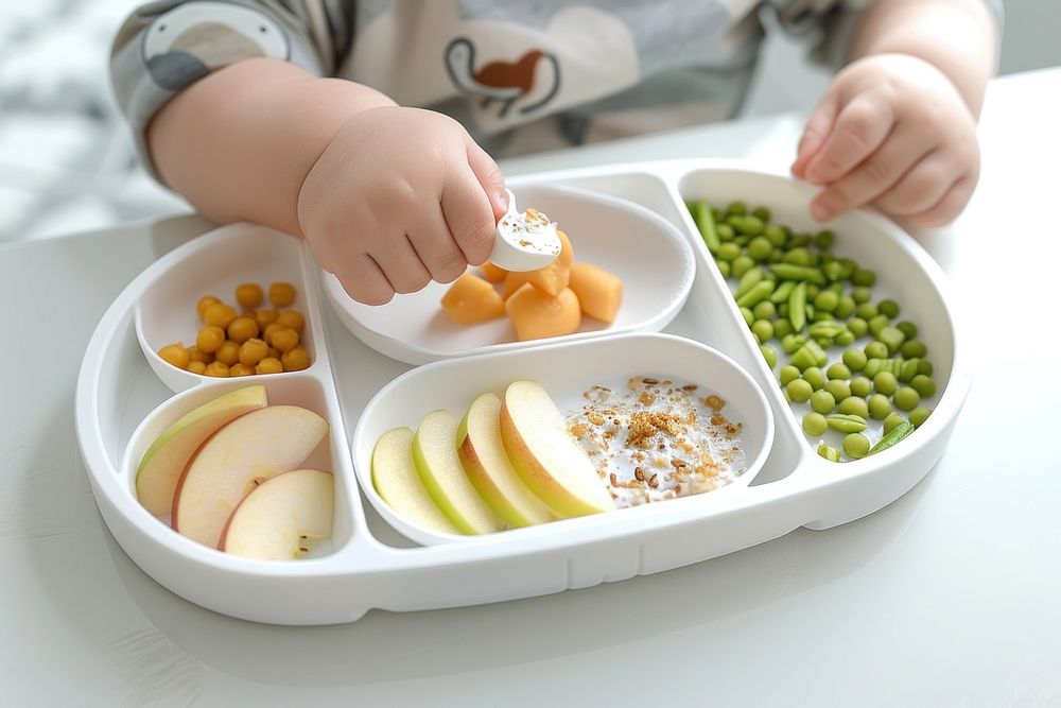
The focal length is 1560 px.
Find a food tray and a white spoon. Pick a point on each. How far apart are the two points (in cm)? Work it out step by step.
Food tray: at (535, 549), depth ≈ 50.2 cm
White spoon: at (524, 240), depth ≈ 56.9 cm
Offset across the image ≈ 10.5 cm
Depth offset = 56.9 - 50.2 = 6.7 cm
Total distance = √(offset across the image² + depth offset²) = √(10.5² + 6.7²) = 12.5 cm
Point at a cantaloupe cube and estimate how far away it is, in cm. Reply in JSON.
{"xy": [543, 313], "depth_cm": 59.4}
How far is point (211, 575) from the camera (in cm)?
50.1
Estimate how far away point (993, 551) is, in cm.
54.2
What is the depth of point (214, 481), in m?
0.540
